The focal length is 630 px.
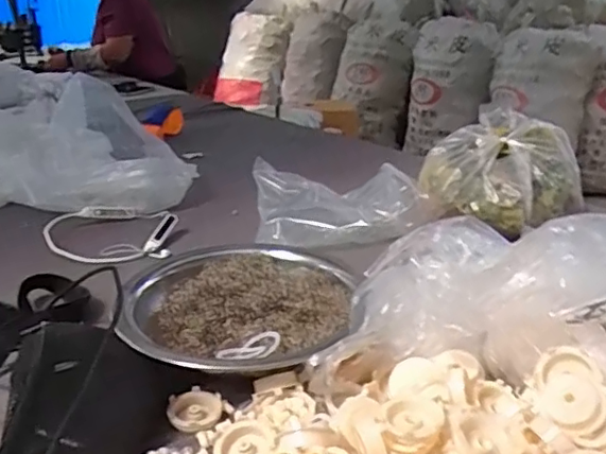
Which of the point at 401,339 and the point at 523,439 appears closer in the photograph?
the point at 523,439

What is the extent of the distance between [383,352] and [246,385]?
15.0 centimetres

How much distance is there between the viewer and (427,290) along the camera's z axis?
67.2cm

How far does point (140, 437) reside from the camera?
59.5 cm

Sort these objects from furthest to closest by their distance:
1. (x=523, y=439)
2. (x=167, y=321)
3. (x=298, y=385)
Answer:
1. (x=167, y=321)
2. (x=298, y=385)
3. (x=523, y=439)

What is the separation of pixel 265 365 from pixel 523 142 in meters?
0.68

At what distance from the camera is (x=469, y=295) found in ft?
2.02

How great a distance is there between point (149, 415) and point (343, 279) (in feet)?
0.99

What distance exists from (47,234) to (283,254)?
42.1 centimetres

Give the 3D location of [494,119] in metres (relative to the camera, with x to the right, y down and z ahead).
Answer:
(0.344, -0.194, 1.141)

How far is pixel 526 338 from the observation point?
0.65 m

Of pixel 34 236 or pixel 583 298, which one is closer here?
pixel 583 298

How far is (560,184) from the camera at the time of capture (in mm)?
1042

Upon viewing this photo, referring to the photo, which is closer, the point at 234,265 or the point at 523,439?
the point at 523,439

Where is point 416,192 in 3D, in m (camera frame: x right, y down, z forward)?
(0.191, -0.058, 1.063)

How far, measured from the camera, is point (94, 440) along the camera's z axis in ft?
1.78

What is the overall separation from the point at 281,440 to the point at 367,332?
0.15m

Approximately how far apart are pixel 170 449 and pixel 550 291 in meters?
0.38

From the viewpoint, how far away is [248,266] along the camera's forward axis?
2.752 feet

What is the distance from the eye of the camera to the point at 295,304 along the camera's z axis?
76.7 cm

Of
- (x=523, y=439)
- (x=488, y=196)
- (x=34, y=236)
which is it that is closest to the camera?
(x=523, y=439)

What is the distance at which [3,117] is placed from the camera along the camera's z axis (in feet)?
4.73

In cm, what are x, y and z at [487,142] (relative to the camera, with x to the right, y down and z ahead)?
(31.7, -14.5, 108.5)
